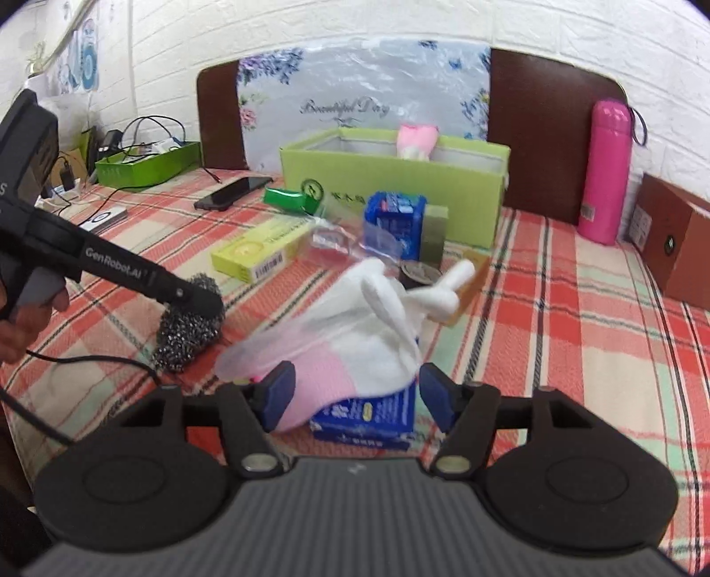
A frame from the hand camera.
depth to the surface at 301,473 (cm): 5.4
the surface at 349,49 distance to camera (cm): 43.9
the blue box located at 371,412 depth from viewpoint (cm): 17.3
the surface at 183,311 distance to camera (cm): 18.2
